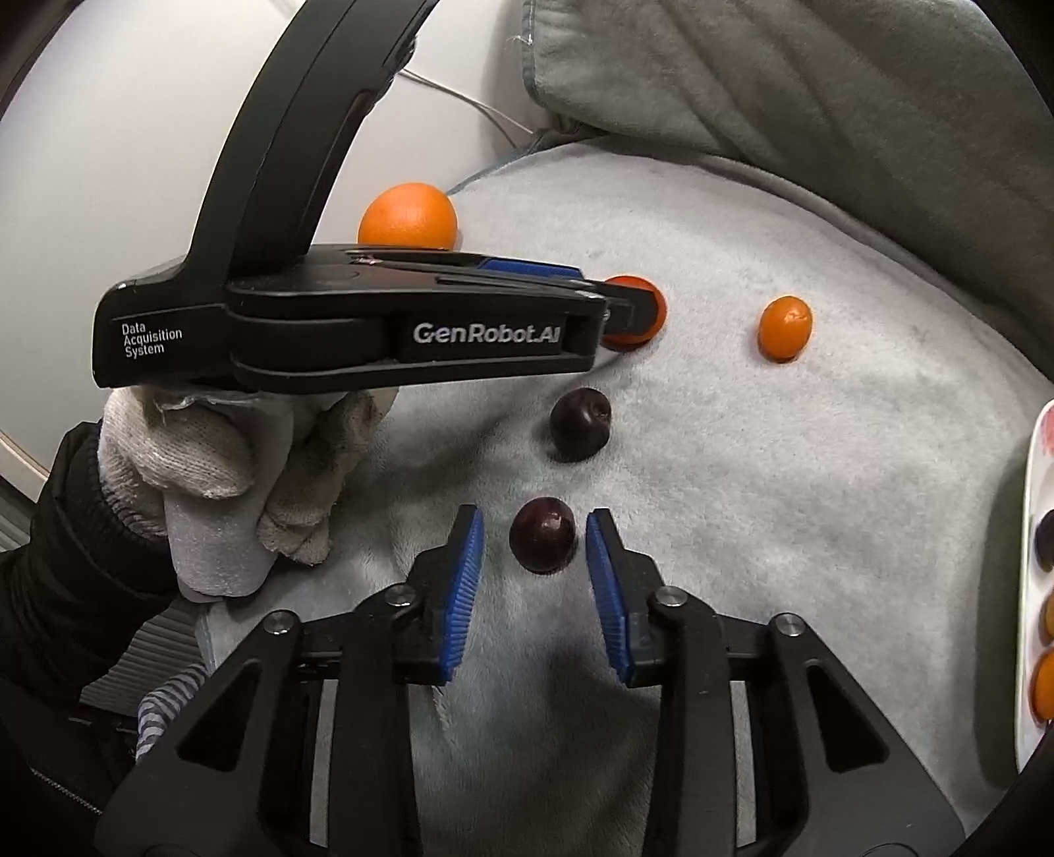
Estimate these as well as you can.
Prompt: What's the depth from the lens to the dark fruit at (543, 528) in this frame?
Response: Roughly 4.7 inches from the viewpoint.

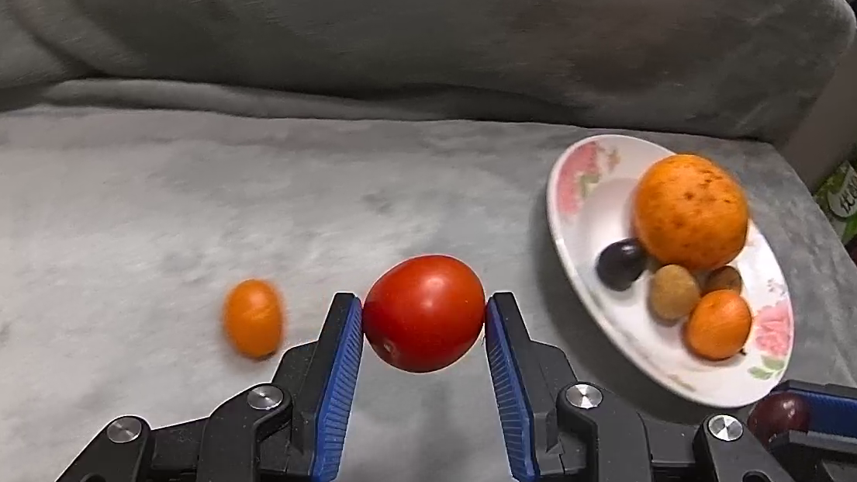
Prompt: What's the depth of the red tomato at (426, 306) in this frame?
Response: Roughly 4.4 inches from the viewpoint.

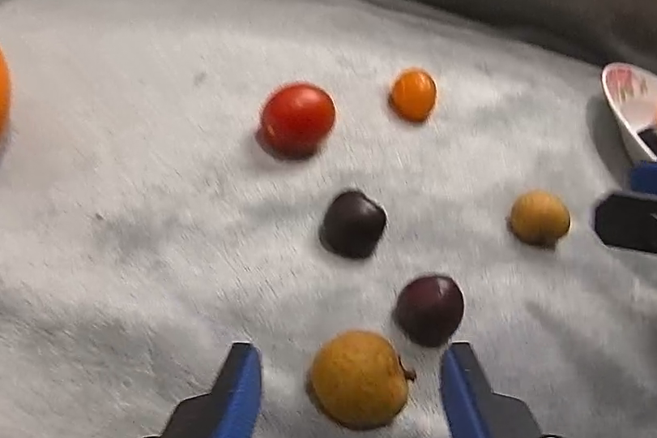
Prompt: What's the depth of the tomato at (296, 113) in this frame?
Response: Roughly 8.0 inches from the viewpoint.

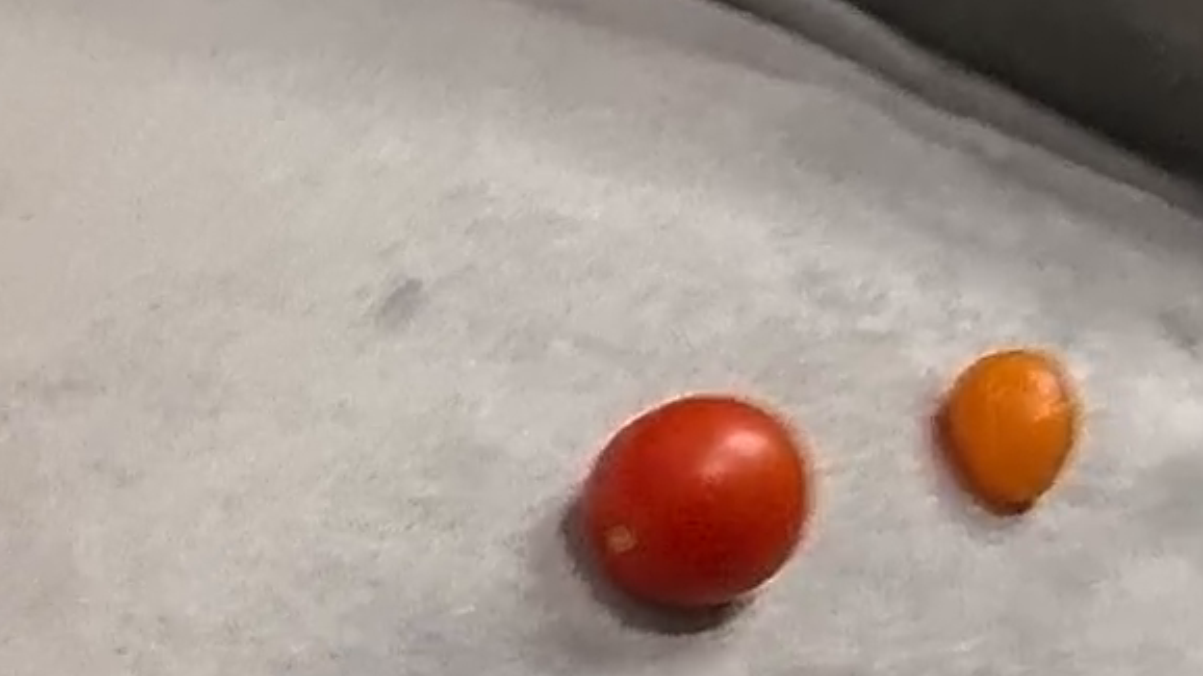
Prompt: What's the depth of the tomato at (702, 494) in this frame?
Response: Roughly 6.8 inches from the viewpoint.

